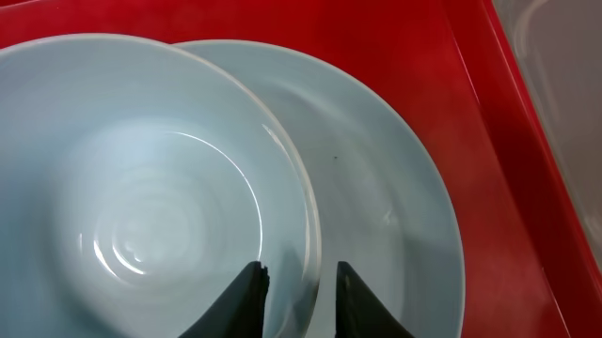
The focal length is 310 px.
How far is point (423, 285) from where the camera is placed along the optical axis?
0.459ft

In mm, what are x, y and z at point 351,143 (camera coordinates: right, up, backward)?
(23, 12, -144)

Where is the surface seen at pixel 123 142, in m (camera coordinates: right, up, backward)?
(-0.075, 0.011, -0.127)

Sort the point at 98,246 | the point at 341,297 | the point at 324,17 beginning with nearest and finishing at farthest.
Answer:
1. the point at 341,297
2. the point at 98,246
3. the point at 324,17

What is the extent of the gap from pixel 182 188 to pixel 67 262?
5.6 centimetres

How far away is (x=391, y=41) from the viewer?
15.5 centimetres

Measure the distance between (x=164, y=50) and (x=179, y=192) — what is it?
2.32 inches

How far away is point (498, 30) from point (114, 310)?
22.3cm

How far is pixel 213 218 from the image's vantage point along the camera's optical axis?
13.4 centimetres

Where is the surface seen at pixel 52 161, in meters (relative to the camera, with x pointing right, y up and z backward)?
(-0.100, 0.003, -0.121)

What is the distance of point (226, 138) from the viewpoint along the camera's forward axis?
0.420 feet

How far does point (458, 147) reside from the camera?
156 millimetres

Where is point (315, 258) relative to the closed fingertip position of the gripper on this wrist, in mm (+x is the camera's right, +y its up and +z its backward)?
(6, 3, -9)

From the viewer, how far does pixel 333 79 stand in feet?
0.470

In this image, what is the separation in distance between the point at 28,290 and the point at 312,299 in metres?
0.113

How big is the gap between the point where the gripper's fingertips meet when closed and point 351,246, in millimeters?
49

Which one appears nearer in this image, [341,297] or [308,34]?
[341,297]

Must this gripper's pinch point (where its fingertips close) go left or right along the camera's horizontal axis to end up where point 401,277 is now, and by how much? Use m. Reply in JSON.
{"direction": "right", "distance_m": 0.047}

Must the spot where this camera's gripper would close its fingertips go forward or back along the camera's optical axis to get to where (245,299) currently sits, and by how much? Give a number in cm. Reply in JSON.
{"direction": "back", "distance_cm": 2.6}

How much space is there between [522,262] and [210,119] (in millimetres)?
169

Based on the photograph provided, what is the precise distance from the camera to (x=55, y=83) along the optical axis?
105 mm

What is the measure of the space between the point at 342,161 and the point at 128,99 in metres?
0.093

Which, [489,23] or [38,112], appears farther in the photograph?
[489,23]

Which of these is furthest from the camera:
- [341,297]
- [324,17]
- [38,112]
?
[324,17]

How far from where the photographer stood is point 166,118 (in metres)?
0.126

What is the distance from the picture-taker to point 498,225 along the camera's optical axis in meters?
0.156
